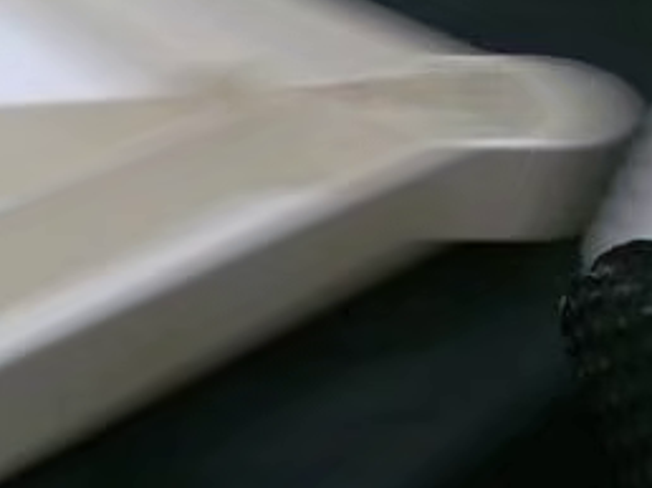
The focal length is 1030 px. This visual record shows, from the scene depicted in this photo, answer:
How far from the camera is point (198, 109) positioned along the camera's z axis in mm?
276

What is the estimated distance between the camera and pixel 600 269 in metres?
0.10

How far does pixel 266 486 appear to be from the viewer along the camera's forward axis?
230mm

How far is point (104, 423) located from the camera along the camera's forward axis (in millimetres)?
232

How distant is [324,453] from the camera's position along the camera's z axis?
0.24m

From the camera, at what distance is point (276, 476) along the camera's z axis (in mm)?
233
